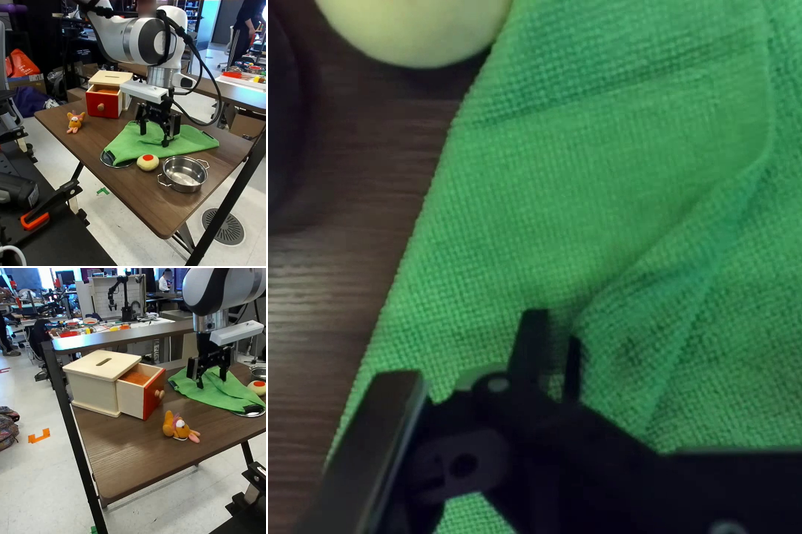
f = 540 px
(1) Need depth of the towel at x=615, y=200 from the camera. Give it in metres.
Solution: Around 0.154 m.
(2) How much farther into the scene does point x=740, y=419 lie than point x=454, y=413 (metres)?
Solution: My estimate is 0.033 m.
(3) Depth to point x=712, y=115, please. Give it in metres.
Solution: Approximately 0.149 m.
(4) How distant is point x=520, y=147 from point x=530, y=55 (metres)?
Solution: Estimated: 0.025 m.
